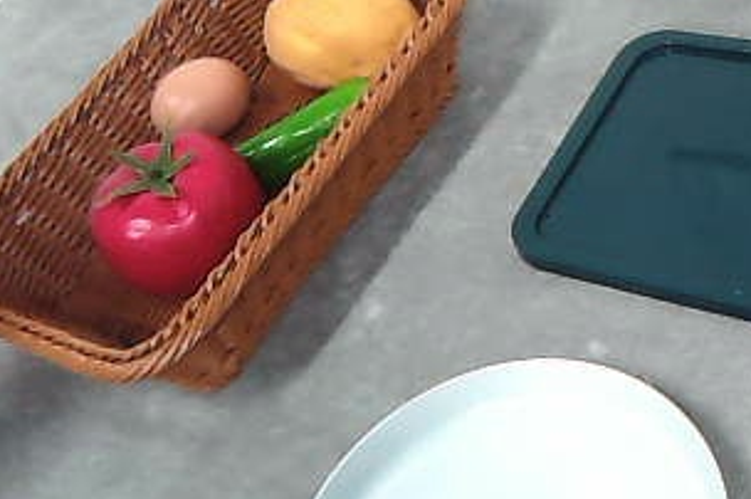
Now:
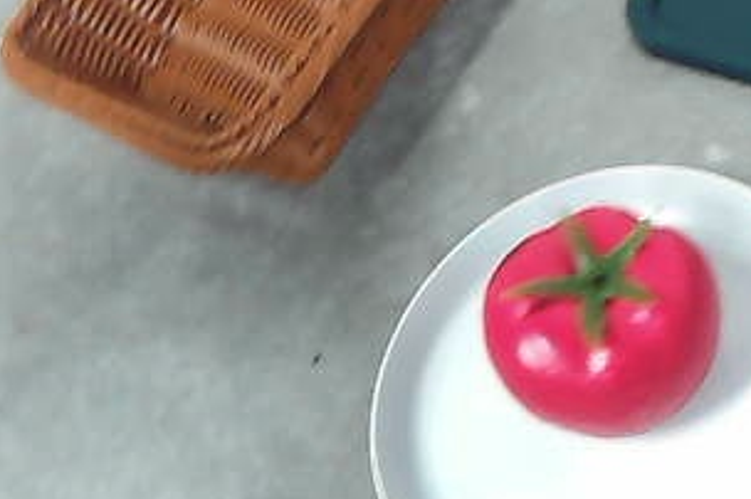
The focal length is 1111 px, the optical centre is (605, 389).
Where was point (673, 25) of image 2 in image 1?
[554, 242]
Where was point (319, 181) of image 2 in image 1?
[231, 387]
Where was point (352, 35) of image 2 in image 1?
[264, 256]
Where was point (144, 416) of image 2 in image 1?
out of view
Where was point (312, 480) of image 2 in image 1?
out of view
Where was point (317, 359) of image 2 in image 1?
out of view
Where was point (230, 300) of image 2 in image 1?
out of view
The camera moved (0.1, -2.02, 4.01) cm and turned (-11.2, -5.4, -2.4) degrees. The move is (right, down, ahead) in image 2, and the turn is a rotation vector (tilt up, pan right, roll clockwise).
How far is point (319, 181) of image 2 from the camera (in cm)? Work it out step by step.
In image 1: (231, 387)
Lens distortion: small
With the camera's turn undone = (231, 387) rotated by (11.2, 5.4, 2.4) degrees = (343, 156)
Disparity in y = 156 − 181 = -25 px
Pixels from centre = 156 − 389 = -233 px
Depth = (focal length × move down − pixels from centre × move ahead) / disparity = (1111 × (-2.02) − (-233) × 4.01) / (-25) = (-2244.22 − (-934.33)) / (-25) = -1309.89 / (-25) = 52.4 cm
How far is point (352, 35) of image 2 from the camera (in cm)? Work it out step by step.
In image 1: (264, 256)
Lens distortion: small
With the camera's turn undone = (264, 256) rotated by (11.2, 5.4, 2.4) degrees = (374, 21)
Disparity in x = 374 − 352 = 22 px
Pixels from centre = 374 − 605 = -231 px
Depth = (focal length × move right − pixels from centre × move ahead) / disparity = (1111 × 0.1 − (-231) × 4.01) / 22 = (111.1 − (-926.31)) / 22 = 1037.41 / 22 = 47.2 cm
